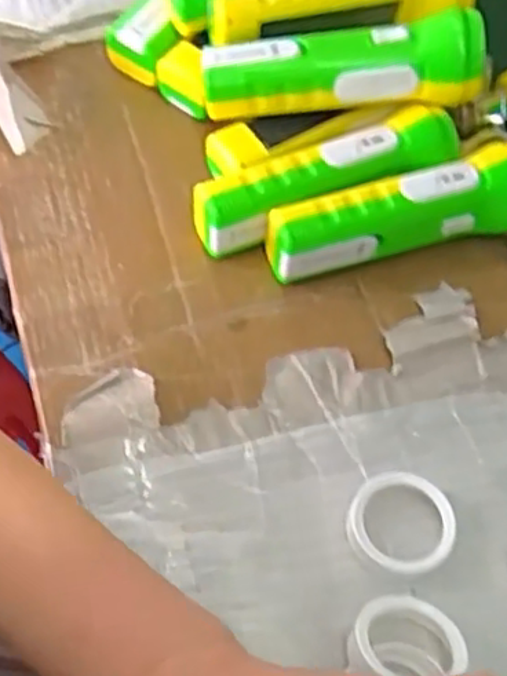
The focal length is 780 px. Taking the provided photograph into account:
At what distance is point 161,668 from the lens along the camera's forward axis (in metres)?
0.25

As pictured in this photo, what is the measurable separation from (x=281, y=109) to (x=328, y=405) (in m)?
0.18

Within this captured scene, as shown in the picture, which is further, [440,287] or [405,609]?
[440,287]

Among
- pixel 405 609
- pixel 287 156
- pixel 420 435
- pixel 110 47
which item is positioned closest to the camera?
pixel 405 609

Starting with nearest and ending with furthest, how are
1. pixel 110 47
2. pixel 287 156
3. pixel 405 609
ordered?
pixel 405 609, pixel 287 156, pixel 110 47

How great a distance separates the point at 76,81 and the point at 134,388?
23.6 cm

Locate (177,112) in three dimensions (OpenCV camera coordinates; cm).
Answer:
(-5.0, -14.4, 53.3)

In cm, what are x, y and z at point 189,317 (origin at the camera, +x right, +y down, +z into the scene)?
(-3.7, -1.0, 45.3)

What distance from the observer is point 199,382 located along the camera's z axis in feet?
1.41

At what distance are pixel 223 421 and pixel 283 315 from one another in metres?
0.08

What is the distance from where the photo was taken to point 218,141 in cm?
49.4

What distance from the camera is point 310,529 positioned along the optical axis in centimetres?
38.7

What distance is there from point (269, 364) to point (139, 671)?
218 mm

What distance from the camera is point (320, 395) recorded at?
0.43 meters

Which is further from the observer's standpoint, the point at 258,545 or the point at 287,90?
the point at 287,90

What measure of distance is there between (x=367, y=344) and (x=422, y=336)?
0.03 meters

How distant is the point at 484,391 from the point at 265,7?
0.25m

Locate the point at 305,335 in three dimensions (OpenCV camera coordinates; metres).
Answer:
(0.030, 0.000, 0.451)

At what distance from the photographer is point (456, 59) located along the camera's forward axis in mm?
452

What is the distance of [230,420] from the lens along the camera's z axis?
417 mm

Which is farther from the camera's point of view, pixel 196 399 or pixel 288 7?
pixel 288 7

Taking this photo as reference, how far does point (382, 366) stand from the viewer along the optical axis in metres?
0.44

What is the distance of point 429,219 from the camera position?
18.13 inches
